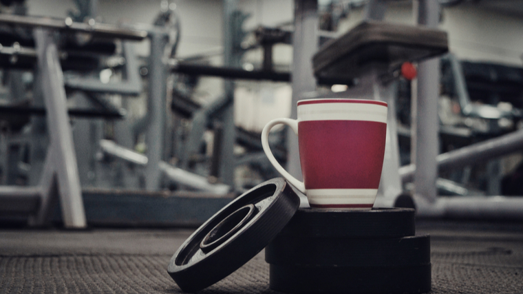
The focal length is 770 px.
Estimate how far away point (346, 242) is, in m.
0.687
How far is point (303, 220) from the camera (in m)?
0.703
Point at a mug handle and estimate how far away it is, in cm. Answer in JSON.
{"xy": [272, 157], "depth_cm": 77.3}
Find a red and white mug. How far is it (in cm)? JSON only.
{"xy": [337, 151], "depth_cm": 73.5}
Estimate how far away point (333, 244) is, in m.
0.690
